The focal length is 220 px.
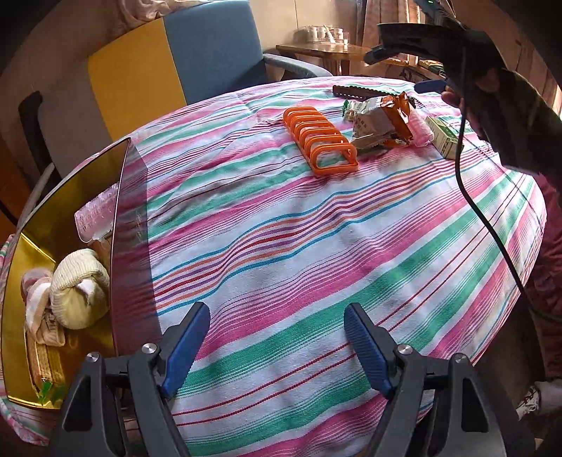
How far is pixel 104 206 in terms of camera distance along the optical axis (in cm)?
15.2

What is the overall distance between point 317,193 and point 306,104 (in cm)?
21.1

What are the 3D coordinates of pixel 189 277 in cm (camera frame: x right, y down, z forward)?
(-6.3, 2.3, 14.7)

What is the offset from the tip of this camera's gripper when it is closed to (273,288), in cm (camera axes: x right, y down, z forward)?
(-0.2, -0.7, 0.6)

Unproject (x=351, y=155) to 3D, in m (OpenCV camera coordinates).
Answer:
(0.075, -0.090, 0.193)

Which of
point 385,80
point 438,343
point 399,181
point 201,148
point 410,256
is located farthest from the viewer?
point 385,80

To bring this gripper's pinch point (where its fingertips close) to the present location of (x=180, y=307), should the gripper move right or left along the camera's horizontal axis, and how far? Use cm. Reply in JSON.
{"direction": "left", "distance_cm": 6.7}

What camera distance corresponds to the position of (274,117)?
10.68 inches

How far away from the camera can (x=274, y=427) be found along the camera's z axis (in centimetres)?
9.0

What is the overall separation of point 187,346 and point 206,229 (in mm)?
108

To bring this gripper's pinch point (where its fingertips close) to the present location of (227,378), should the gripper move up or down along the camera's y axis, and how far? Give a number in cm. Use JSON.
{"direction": "down", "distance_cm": 4.3}

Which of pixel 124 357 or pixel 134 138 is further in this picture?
pixel 134 138

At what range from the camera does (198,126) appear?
284 millimetres

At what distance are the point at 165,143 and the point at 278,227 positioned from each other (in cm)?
24.0

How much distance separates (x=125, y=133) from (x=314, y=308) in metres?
1.015

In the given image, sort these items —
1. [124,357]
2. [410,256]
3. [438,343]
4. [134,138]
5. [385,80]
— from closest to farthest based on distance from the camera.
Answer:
1. [124,357]
2. [438,343]
3. [410,256]
4. [134,138]
5. [385,80]

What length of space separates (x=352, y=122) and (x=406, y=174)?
12.7cm

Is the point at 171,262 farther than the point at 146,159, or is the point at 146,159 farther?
the point at 146,159

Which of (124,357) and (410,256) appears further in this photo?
(410,256)

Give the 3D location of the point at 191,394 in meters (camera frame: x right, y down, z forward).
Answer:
(-0.053, 0.092, 0.103)

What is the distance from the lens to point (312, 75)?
0.476 m

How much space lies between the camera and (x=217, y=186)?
0.650ft

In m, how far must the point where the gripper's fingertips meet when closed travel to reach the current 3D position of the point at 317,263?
0.038

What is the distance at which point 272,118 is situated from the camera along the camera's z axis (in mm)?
271

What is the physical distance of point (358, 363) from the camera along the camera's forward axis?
0.105 metres

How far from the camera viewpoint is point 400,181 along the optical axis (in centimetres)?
18.3

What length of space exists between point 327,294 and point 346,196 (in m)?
0.089
